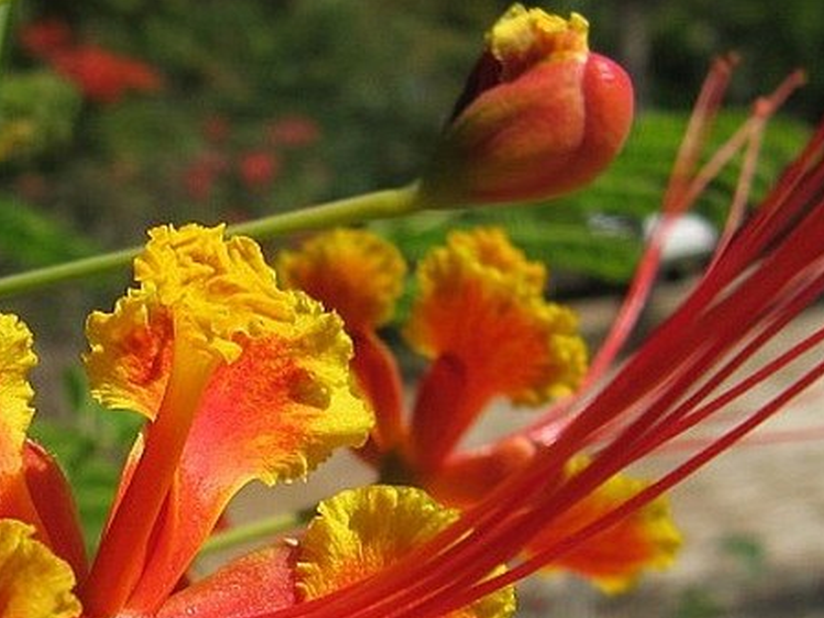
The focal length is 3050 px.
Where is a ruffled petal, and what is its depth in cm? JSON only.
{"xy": [211, 400], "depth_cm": 18.8}
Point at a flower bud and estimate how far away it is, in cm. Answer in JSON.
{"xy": [531, 116], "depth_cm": 19.1}
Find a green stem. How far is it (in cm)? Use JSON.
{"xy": [248, 228], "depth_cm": 18.2}
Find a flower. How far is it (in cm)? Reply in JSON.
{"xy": [173, 492], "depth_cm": 18.2}
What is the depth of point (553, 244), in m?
0.266
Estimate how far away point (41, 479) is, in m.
0.180
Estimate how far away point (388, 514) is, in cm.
18.0
